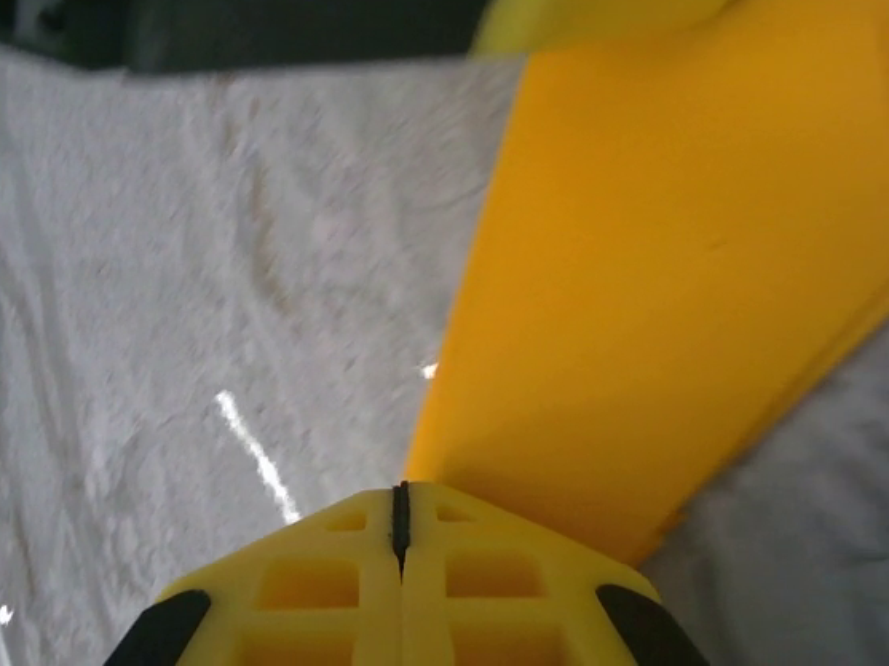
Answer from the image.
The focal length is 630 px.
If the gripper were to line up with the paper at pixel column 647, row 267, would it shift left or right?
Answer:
right
